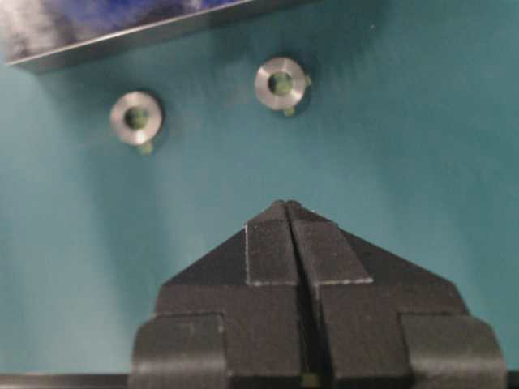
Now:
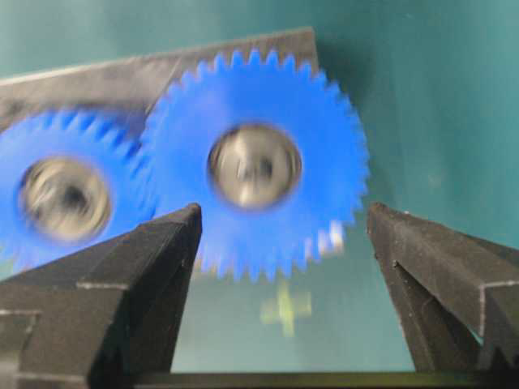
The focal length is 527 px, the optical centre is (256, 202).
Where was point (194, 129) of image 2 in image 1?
out of view
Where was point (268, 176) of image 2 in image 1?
out of view
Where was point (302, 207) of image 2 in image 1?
out of view
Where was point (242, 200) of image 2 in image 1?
out of view
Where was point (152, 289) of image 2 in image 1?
on the gripper
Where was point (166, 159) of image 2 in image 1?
out of view
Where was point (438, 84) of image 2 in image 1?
out of view
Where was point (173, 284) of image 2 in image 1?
on the gripper
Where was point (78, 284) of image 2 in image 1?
on the gripper
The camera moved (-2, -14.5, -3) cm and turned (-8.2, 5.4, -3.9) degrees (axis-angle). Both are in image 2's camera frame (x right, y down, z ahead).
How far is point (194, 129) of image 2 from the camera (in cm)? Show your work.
In image 1: out of view, so can't triangulate
Depth: about 18.4 cm
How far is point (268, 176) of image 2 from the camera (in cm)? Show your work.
In image 1: out of view, so can't triangulate
Depth: about 18.4 cm
